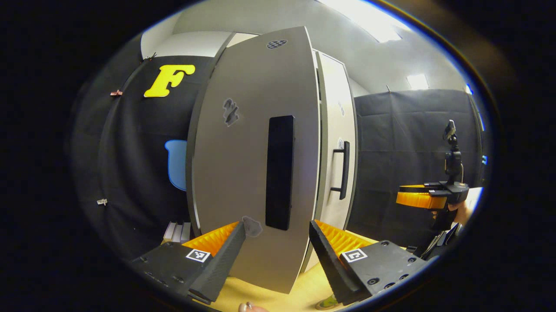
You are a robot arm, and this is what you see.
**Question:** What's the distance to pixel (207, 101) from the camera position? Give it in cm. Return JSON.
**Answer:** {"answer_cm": 25}

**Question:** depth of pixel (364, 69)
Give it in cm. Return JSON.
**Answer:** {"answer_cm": 154}

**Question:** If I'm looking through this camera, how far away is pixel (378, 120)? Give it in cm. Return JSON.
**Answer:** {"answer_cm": 97}

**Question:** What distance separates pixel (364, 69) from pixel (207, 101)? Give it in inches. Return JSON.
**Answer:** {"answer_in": 101}

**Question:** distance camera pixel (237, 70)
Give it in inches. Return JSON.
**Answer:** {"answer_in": 8}

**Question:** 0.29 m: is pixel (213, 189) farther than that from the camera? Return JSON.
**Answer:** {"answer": false}

